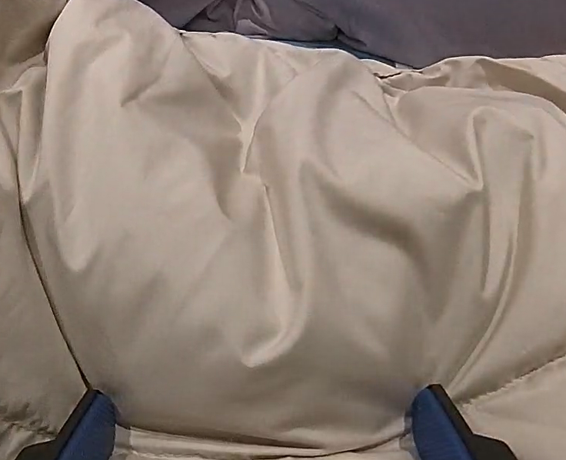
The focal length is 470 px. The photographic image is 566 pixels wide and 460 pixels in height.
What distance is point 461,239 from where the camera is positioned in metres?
0.110

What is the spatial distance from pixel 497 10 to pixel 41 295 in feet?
1.155

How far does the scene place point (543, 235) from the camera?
0.382 feet

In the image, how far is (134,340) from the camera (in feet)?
0.332

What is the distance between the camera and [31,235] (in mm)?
106

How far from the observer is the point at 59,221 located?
0.104 m

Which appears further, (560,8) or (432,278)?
(560,8)

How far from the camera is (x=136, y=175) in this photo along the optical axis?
0.352 feet

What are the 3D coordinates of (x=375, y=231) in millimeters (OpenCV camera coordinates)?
(21, 0, 107)

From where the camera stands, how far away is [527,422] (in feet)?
0.335

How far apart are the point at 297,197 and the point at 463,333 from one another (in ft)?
0.172

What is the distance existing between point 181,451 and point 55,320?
0.045 m

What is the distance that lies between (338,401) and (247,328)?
2.8 centimetres

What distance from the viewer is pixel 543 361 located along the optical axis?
0.110 meters

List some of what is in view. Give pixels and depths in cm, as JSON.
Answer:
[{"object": "beige padded jacket", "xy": [235, 252], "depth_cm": 10.4}]

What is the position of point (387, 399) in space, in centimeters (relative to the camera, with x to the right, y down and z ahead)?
(2.5, 4.0, 10.6)
